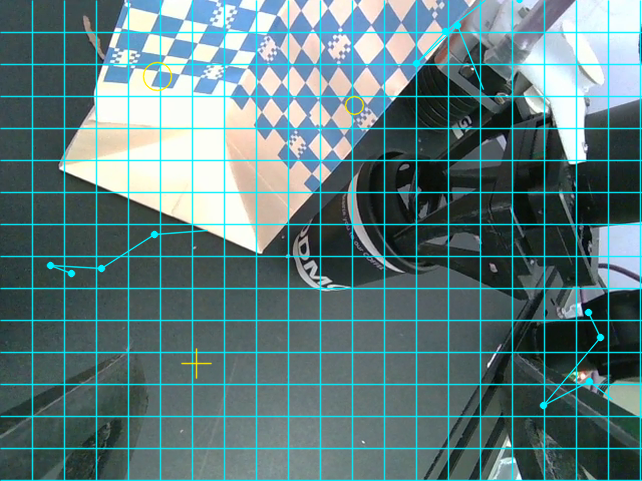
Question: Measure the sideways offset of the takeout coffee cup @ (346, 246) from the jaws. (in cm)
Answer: right 1.4 cm

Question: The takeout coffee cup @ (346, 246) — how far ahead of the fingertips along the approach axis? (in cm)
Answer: 17.2 cm

